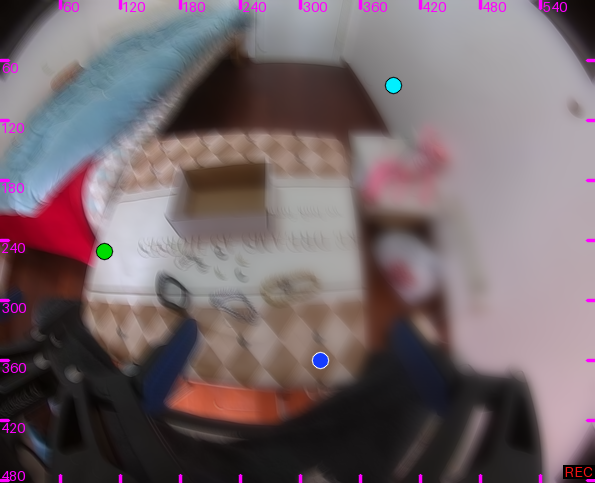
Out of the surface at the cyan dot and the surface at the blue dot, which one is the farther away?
surface at the cyan dot
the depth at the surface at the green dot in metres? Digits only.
0.376
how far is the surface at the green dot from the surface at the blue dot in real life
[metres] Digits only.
0.497
